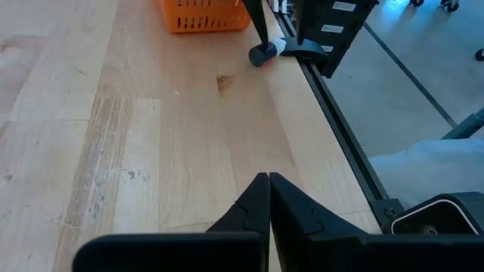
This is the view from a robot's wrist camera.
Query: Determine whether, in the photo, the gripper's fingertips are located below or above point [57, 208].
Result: above
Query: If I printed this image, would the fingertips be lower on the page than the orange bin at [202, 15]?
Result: yes
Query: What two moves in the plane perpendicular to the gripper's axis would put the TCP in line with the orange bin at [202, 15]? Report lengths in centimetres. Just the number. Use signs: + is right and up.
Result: [-5, 9]
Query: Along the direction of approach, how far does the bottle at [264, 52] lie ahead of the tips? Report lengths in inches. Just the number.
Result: 6
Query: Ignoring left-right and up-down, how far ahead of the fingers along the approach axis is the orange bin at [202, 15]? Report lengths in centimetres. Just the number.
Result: 17
